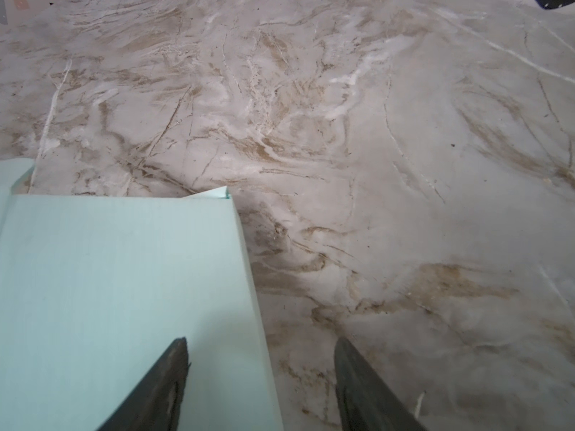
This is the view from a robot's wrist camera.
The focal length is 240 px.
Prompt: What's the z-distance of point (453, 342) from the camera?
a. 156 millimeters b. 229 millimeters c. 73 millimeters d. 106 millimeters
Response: a

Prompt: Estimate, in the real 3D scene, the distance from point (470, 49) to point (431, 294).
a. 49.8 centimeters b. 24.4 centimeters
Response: b

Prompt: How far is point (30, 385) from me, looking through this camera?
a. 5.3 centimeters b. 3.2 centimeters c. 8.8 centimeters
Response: c

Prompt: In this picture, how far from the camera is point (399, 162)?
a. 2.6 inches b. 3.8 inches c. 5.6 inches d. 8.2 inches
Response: d

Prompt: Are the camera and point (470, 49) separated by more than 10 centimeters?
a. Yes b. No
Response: a

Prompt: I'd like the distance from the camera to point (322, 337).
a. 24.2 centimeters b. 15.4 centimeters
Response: b

